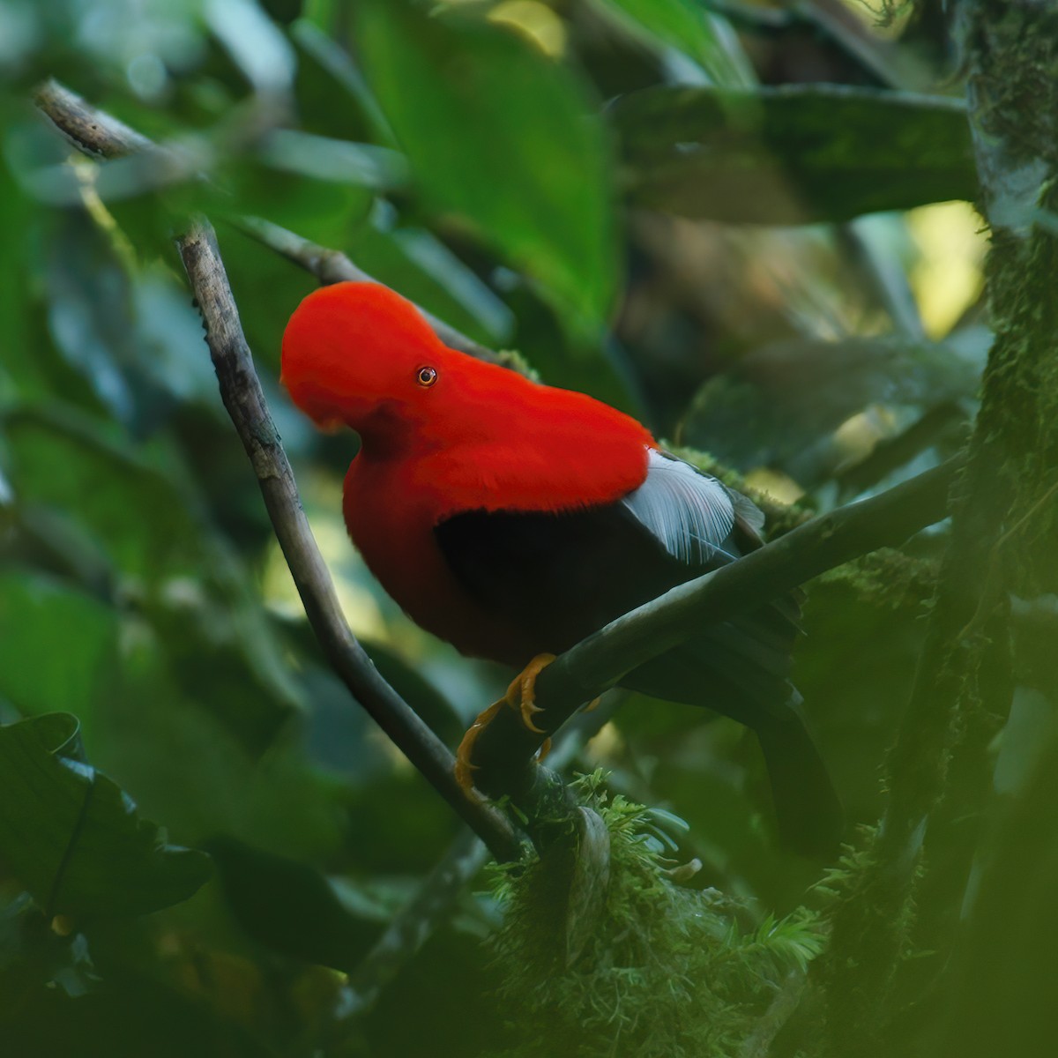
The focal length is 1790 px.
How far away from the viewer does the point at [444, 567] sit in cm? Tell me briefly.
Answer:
I'd say 70.6 cm.
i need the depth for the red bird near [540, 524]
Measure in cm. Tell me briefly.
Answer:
68.9 cm or so.
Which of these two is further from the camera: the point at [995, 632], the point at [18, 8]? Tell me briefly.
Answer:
It's the point at [995, 632].
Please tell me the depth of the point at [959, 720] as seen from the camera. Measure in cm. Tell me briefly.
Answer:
It's about 61.6 cm away.
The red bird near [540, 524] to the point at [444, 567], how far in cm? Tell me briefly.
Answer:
That's roughly 4.5 cm.
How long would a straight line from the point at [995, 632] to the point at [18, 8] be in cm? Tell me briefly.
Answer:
They're about 36.7 cm apart.
